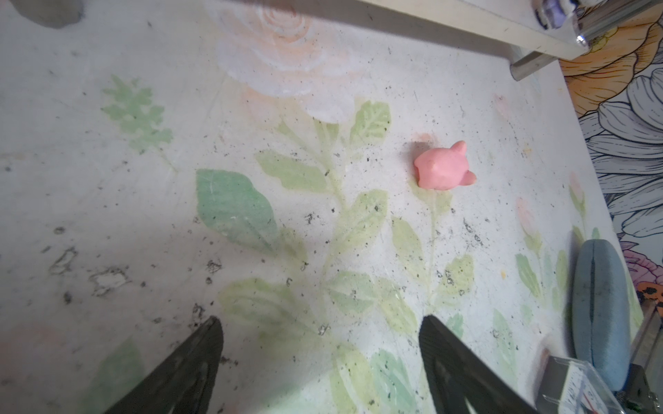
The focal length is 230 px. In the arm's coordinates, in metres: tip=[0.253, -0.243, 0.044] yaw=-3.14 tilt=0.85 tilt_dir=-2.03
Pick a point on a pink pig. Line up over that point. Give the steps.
Pink pig: at (440, 166)
Where the gripper would land: (292, 318)
Offset right in the picture ≈ 0.101 m
Offset up in the picture ≈ 0.091 m
Picture right, in the arm's axes = (cos(yaw), sin(yaw)) = (cos(-3.14), sin(-3.14)) = (-1.000, -0.002)
Picture up, in the arm's axes = (-sin(yaw), cos(yaw)) = (0.002, -1.000)
Move = offset right * picture right + offset up * picture up = 0.101 * (-1.000, -0.002) + 0.091 * (0.002, -1.000) = (-0.101, -0.091) m
Target = tip + move = (0.253, -0.243) + (-0.101, -0.091) = (0.152, -0.334) m
Length of the move = sqrt((-0.101)^2 + (-0.091)^2) = 0.136 m
Already lined up (within 0.02 m)? 0.136 >= 0.02, so no
